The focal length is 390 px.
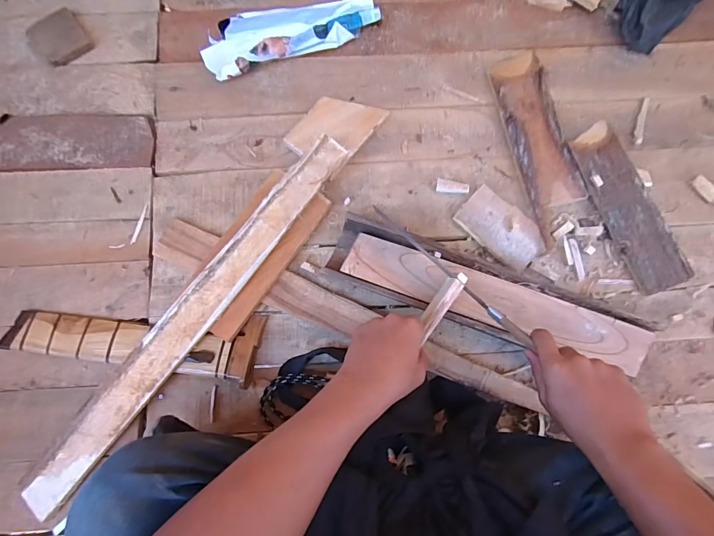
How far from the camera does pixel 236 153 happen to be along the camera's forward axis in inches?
23.83

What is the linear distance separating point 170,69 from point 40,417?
53.9 cm

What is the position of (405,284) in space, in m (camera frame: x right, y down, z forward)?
(0.063, 0.023, 0.516)

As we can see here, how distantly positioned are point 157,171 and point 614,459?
65.8 cm

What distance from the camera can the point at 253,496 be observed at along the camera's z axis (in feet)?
0.901

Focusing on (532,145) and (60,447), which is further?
(532,145)

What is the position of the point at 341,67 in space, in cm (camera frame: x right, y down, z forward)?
(-2.6, -31.6, 64.3)

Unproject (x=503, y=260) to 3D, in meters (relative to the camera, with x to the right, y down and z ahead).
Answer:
(0.207, -0.009, 0.565)

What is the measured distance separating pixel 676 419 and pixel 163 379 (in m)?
0.669

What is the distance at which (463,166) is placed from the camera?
0.609 m

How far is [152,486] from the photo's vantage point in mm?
291

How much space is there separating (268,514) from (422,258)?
0.339m

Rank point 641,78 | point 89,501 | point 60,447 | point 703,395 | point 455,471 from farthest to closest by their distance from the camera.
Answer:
point 641,78 → point 703,395 → point 60,447 → point 455,471 → point 89,501

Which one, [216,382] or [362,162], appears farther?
[362,162]

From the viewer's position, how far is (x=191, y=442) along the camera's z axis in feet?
1.110

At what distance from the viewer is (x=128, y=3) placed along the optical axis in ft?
2.161

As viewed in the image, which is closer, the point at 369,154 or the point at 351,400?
the point at 351,400

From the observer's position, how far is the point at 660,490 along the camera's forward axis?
1.013 feet

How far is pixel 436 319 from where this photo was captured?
0.449m

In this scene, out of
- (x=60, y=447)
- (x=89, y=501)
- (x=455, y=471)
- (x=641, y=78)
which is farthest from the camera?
(x=641, y=78)

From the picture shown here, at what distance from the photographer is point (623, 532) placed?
319 mm

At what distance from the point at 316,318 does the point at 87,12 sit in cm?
62.8

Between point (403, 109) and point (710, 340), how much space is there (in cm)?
54.9
